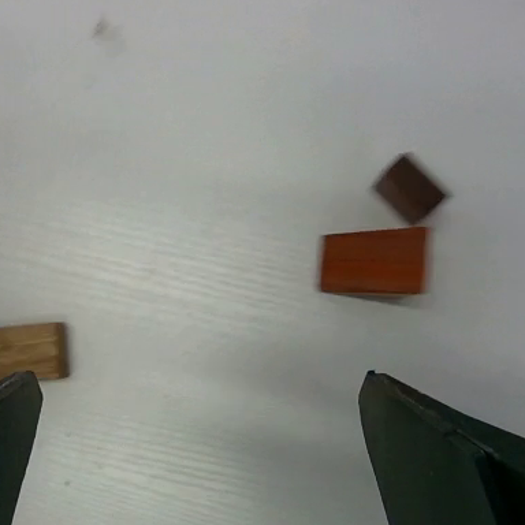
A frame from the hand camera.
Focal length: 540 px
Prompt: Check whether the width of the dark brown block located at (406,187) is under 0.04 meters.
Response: yes

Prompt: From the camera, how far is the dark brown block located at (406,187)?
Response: 24.3 centimeters

